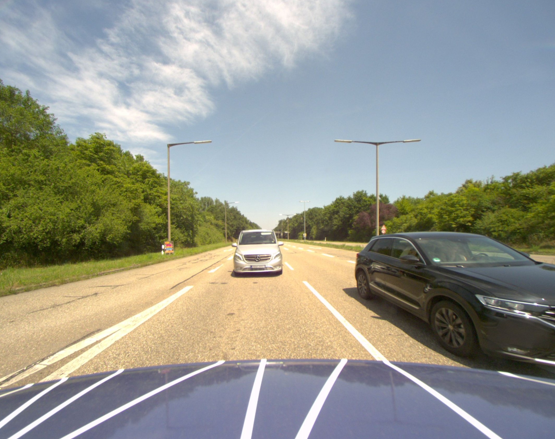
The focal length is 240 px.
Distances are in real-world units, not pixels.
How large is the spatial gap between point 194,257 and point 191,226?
17555 mm

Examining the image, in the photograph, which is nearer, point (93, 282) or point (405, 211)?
point (93, 282)

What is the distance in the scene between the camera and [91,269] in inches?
431

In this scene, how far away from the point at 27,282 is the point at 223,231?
6388 cm

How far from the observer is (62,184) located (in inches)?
523

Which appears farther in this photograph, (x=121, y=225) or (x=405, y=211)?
(x=405, y=211)

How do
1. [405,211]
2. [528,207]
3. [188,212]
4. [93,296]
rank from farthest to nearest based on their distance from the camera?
[405,211] → [188,212] → [528,207] → [93,296]

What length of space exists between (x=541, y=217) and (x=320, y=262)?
20.5 m

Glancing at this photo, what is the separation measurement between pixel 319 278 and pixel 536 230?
2675cm

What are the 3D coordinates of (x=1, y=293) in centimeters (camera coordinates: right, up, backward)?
(-792, -211, -621)

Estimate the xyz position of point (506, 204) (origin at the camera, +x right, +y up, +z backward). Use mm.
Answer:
(26209, 1579, -29187)

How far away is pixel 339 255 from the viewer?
18144 millimetres

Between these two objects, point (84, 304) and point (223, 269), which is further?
point (223, 269)

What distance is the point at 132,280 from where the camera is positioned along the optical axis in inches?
357

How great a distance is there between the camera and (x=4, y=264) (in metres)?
11.1

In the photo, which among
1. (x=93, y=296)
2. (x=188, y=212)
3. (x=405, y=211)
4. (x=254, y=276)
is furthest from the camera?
(x=405, y=211)

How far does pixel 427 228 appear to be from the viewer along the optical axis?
124 ft

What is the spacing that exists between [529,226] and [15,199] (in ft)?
131

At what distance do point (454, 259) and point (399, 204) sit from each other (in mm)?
52385

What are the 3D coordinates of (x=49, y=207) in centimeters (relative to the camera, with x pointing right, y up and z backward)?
(-1243, 64, -1233)

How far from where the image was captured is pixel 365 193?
62.8m

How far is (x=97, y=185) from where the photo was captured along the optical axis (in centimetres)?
1448

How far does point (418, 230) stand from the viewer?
38.1m
